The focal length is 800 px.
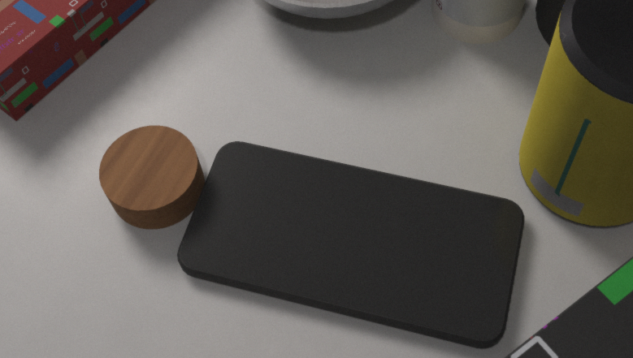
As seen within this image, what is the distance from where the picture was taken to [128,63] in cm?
46.6

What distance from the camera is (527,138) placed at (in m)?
0.391

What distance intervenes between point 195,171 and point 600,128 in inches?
7.57

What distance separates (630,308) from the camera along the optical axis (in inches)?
11.82

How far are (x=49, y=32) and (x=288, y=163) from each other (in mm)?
148

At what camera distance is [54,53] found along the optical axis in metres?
0.443

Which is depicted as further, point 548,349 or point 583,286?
point 583,286

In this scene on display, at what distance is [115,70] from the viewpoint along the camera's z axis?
1.523ft

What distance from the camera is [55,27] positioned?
1.426ft

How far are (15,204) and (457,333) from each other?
236mm

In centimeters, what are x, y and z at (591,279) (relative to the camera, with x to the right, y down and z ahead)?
(13.1, 4.8, 38.4)

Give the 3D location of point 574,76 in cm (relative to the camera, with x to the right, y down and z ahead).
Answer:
(10.3, -4.1, 32.1)

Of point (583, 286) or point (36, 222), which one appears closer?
point (583, 286)

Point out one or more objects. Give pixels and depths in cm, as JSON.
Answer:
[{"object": "phone", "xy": [357, 243], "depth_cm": 39.2}, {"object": "cylinder", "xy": [152, 177], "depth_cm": 40.2}]

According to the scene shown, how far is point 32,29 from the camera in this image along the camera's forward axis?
0.435m

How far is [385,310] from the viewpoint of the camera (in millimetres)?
374

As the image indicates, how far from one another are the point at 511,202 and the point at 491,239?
24 millimetres
